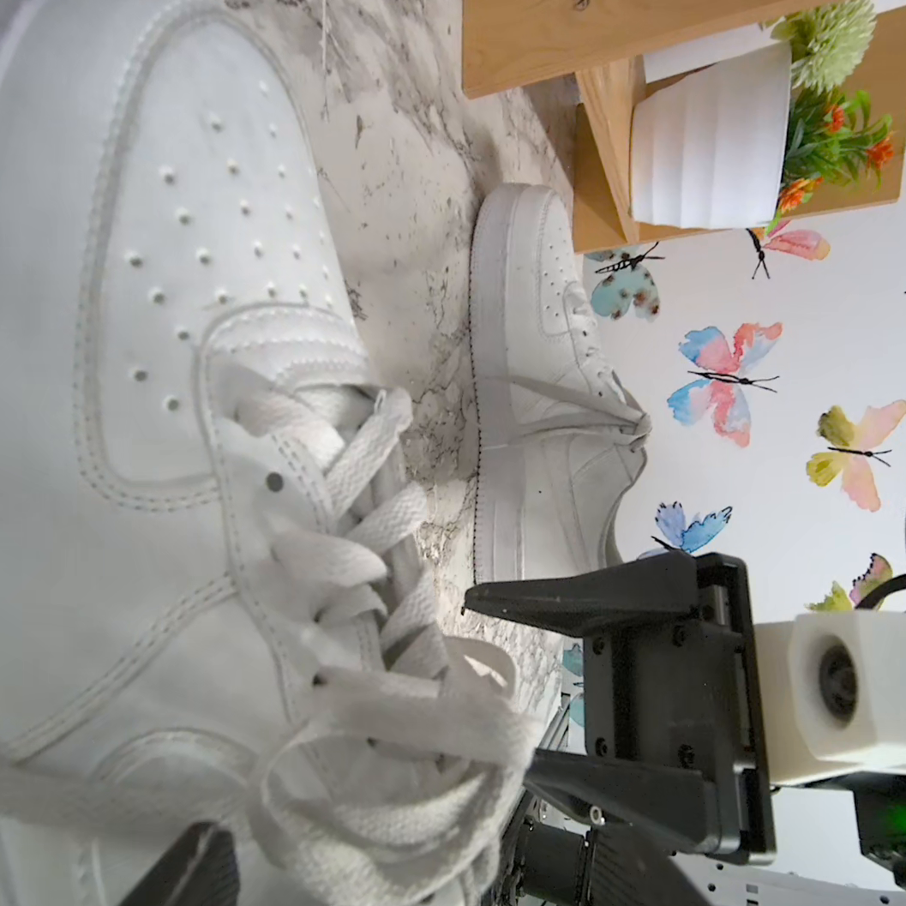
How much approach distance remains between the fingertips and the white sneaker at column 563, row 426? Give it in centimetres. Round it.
Measured along the approach axis, the fingertips are short of the white sneaker at column 563, row 426 by 31cm.
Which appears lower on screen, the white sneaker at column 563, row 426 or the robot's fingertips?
The robot's fingertips are lower in the shot.
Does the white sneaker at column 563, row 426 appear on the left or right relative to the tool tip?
To line up with the white sneaker at column 563, row 426, the gripper must shift right.
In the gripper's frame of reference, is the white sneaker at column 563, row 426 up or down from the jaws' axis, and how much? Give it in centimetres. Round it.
The TCP, moving up or down in the gripper's frame to center on the white sneaker at column 563, row 426, needs to go 3cm down.
